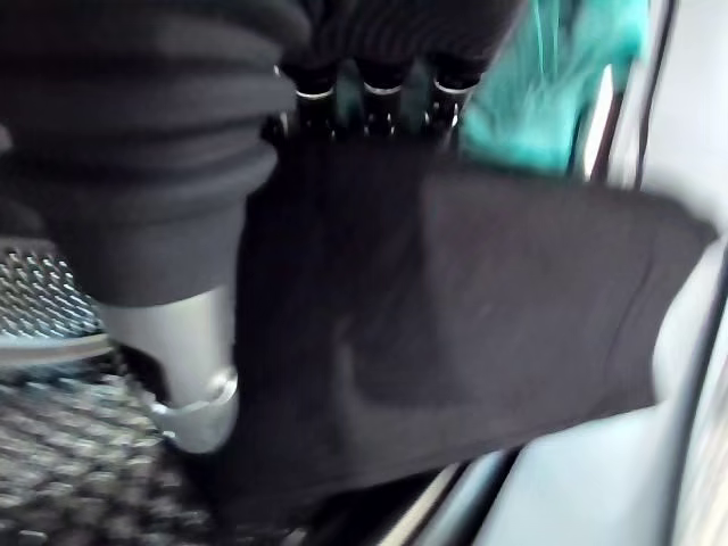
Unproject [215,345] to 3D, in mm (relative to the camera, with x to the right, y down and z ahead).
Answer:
(-23, 10, 63)

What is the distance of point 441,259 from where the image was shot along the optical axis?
0.105 m

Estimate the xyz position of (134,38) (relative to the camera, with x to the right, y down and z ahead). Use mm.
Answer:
(-20, -24, 34)

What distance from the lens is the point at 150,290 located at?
2.04 inches

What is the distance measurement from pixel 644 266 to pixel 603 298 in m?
0.021

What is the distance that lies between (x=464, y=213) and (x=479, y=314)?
0.101 feet

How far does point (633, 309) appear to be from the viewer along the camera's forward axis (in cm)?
12.7

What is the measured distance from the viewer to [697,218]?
0.132 m

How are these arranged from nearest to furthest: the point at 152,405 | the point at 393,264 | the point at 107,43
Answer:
the point at 107,43
the point at 152,405
the point at 393,264

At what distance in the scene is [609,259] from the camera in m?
0.123

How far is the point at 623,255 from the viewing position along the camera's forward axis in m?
0.124

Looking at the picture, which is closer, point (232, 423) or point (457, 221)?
point (232, 423)

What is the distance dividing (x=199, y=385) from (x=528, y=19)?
12.1cm

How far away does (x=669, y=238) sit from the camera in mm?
128

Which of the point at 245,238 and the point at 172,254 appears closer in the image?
the point at 172,254

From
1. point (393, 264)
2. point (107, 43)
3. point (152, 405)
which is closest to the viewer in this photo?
point (107, 43)

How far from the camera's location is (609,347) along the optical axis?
0.124 meters

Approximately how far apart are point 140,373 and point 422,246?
0.076 m

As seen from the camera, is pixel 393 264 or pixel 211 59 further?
pixel 393 264

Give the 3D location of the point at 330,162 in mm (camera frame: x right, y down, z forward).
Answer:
(-5, -36, 101)

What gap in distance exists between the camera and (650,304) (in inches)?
5.04

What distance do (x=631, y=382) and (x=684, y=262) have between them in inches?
1.90

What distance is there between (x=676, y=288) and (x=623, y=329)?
27mm
